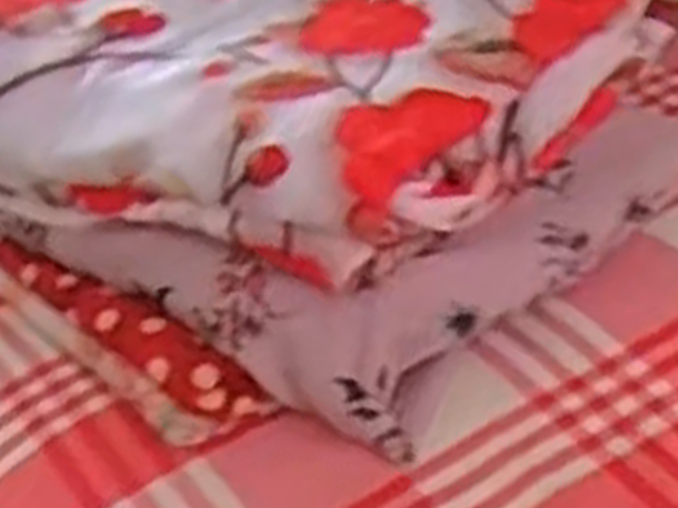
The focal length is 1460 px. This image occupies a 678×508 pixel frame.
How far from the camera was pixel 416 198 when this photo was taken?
49.5cm

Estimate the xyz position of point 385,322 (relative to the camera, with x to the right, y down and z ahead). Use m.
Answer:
(0.016, 0.024, 0.513)

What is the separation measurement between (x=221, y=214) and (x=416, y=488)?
0.387ft

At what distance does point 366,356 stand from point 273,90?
105mm

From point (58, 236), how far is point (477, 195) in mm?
172

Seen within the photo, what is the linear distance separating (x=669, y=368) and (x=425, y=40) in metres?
0.152

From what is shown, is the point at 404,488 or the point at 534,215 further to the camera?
the point at 534,215

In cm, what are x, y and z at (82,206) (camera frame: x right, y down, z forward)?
(-9.9, -1.8, 56.7)

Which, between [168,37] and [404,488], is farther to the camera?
[168,37]

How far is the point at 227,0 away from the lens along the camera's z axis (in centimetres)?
63.2

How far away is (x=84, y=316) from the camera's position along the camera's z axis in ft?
1.850

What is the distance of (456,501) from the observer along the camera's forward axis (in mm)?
492

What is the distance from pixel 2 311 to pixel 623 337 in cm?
25.0

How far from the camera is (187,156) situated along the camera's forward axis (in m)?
0.528

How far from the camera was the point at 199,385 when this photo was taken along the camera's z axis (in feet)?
1.712

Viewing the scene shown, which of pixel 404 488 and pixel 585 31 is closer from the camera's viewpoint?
pixel 404 488

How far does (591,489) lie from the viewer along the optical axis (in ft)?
1.616

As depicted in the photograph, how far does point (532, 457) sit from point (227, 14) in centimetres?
23.4

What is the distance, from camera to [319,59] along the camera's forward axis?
555 millimetres

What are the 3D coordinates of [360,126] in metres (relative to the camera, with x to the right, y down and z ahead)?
(0.007, -0.044, 0.502)

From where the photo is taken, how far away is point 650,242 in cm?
58.0
